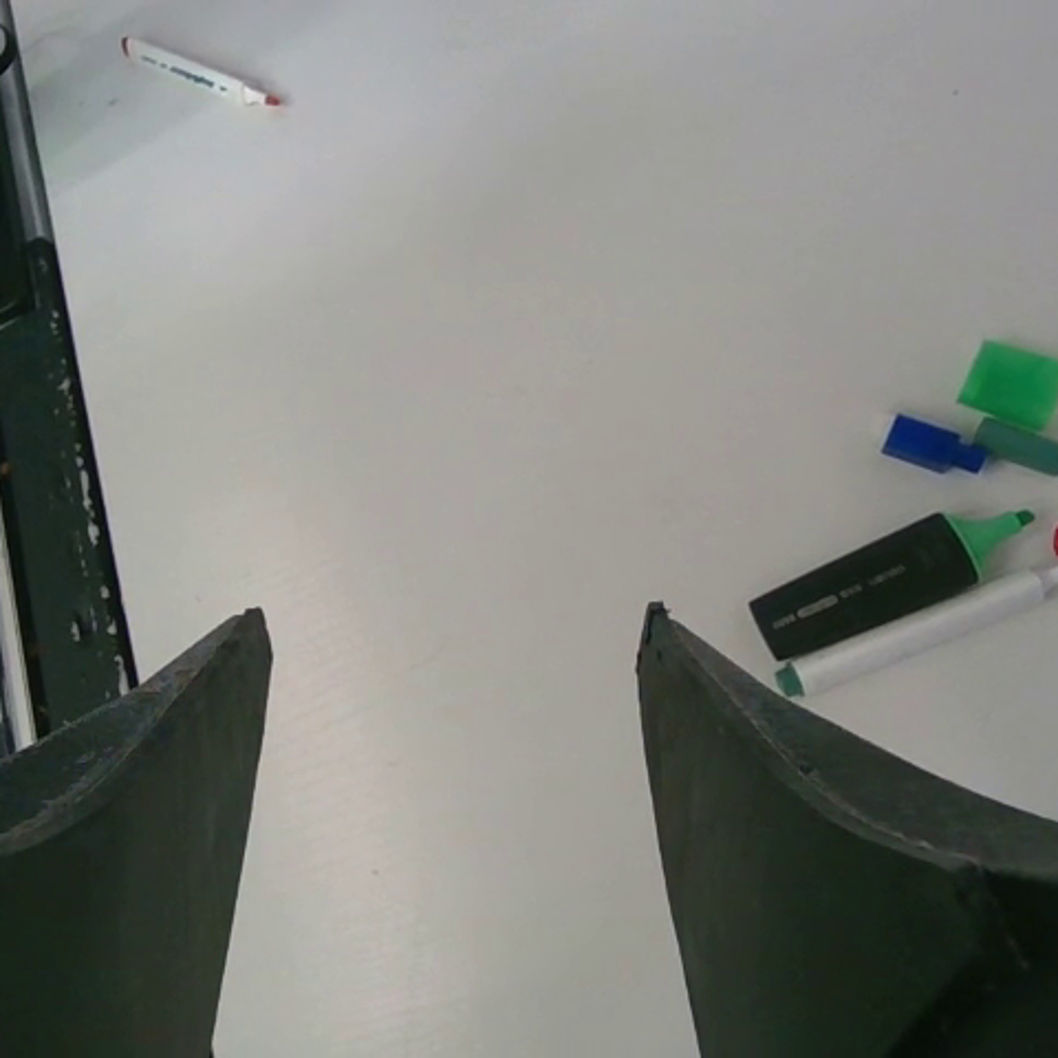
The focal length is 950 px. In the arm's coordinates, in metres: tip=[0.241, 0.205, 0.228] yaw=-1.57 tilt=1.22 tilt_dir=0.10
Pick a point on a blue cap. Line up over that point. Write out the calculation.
Blue cap: at (920, 441)
Spot straight below the gripper: (615, 751)
Gap right in the image ≈ 0.116 m
Gap up in the image ≈ 0.104 m
Image right, in the arm's axes = (cos(yaw), sin(yaw)) = (cos(-1.57), sin(-1.57)) = (0.001, -1.000)
Image up, in the arm's axes = (-sin(yaw), cos(yaw)) = (1.000, 0.001)
Move = gap right × image right + gap up × image up = 0.116 × (0.001, -1.000) + 0.104 × (1.000, 0.001) = (0.104, -0.116) m
Target = tip + move = (0.241, 0.205) + (0.104, -0.116) = (0.345, 0.089) m
Distance to move = √(0.104² + (-0.116)²) = 0.156 m
Already lined up (within 0.02 m)? 0.156 ≥ 0.02, so no
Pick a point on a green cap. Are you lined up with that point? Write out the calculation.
Green cap: at (979, 530)
Spot straight below the gripper: (615, 751)
Gap right in the image ≈ 0.130 m
Gap up in the image ≈ 0.070 m
Image right, in the arm's axes = (cos(yaw), sin(yaw)) = (cos(-1.57), sin(-1.57)) = (0.001, -1.000)
Image up, in the arm's axes = (-sin(yaw), cos(yaw)) = (1.000, 0.001)
Move = gap right × image right + gap up × image up = 0.130 × (0.001, -1.000) + 0.070 × (1.000, 0.001) = (0.070, -0.130) m
Target = tip + move = (0.241, 0.205) + (0.070, -0.130) = (0.311, 0.075) m
Distance to move = √(0.070² + (-0.130)²) = 0.148 m
Lined up (within 0.02 m)? 0.148 ≥ 0.02, so no
